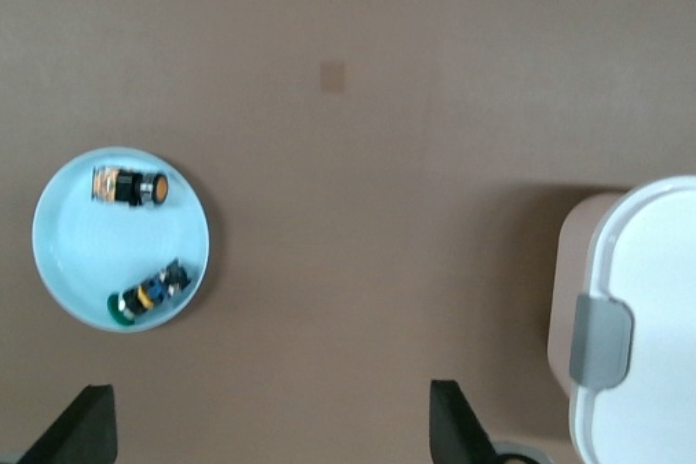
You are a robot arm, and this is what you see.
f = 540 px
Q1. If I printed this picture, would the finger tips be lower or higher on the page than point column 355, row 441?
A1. The finger tips are higher in the picture.

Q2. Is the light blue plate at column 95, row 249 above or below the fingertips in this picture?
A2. The light blue plate at column 95, row 249 appears above the fingertips in the picture.

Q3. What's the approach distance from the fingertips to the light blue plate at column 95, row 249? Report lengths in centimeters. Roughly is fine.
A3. 39 cm forward.

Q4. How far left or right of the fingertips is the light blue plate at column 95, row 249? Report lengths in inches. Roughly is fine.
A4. 8 in to the left, more or less.

